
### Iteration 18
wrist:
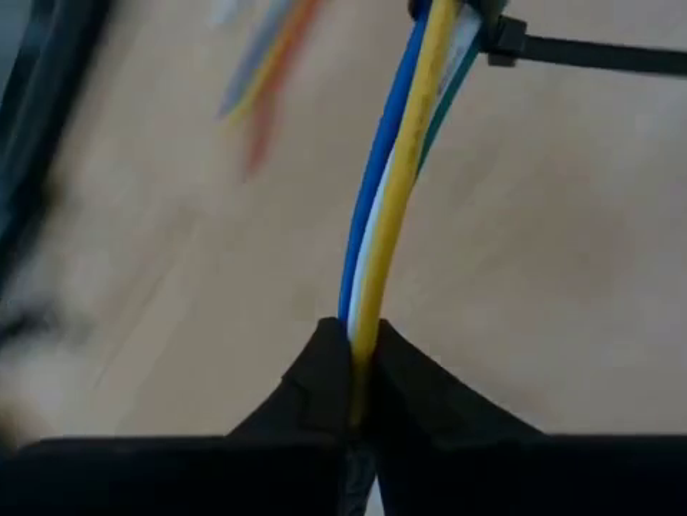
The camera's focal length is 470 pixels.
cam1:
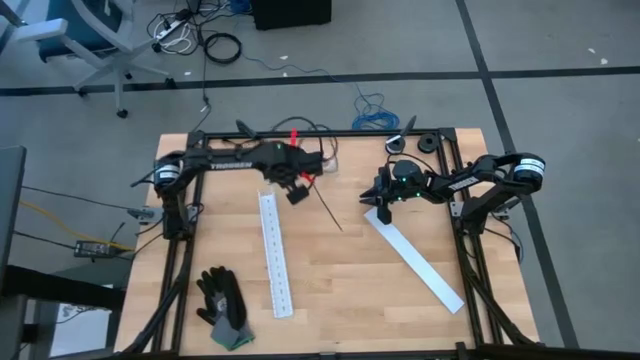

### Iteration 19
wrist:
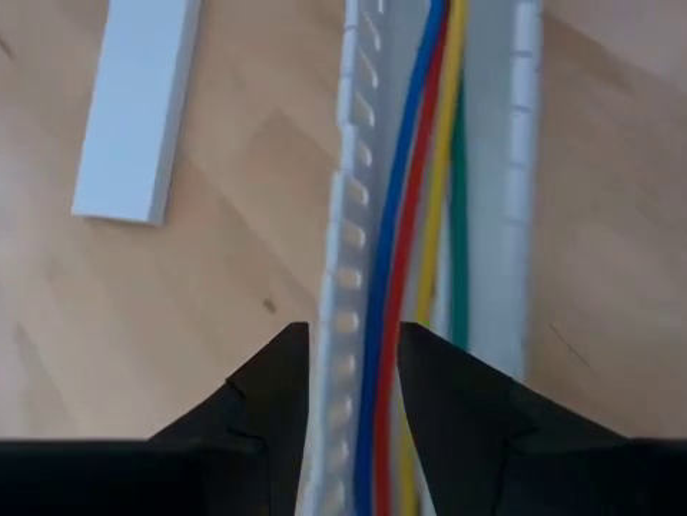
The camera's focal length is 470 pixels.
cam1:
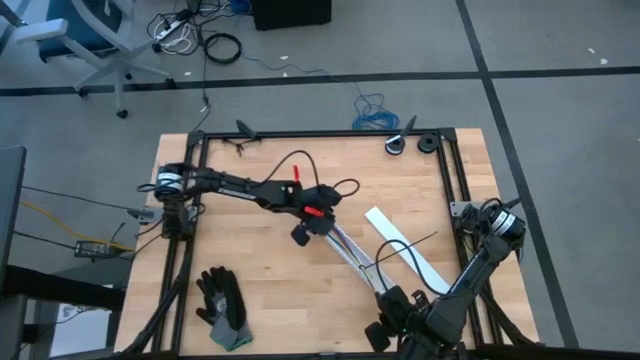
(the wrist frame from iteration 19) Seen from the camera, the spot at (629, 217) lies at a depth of 14.5cm.
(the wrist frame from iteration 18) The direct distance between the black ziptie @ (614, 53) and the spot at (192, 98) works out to 19.0cm.
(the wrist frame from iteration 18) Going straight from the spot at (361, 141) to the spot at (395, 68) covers 3.5cm.
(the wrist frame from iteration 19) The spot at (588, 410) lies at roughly 14.2cm from the camera.
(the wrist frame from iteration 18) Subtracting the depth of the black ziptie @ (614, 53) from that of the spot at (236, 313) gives 6.2cm.
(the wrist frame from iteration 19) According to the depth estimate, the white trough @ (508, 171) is 15.7cm from the camera.
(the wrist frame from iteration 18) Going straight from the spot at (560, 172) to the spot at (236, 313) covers 16.7cm.
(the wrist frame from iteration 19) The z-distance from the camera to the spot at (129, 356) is 20.4cm.
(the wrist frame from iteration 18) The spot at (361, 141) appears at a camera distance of 21.5cm.
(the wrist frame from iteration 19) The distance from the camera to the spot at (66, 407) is 21.3cm.
